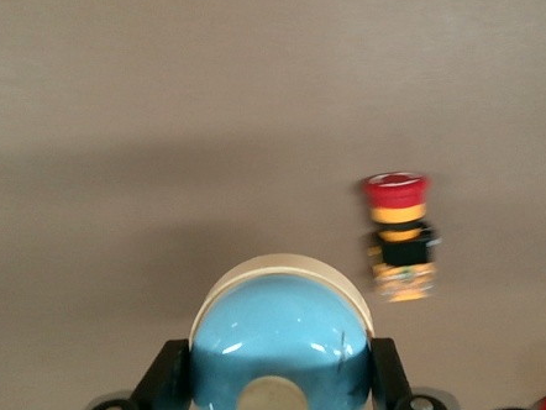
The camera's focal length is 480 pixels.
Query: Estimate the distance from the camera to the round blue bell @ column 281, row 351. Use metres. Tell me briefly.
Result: About 0.140 metres from the camera.
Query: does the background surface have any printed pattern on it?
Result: No, it looks plain, with just some soft shadows across it.
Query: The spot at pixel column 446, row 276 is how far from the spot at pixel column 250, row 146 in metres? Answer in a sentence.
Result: It comes to 0.160 metres.
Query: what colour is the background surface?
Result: Greyish beige
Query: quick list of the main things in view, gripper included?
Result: Blue dome with cream rim, red-topped push button, black gripper fingers
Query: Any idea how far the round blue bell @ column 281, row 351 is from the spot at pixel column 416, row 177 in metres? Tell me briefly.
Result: roughly 0.188 metres
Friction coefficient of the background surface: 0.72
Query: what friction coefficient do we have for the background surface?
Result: The background surface's friction coefficient is 0.72.
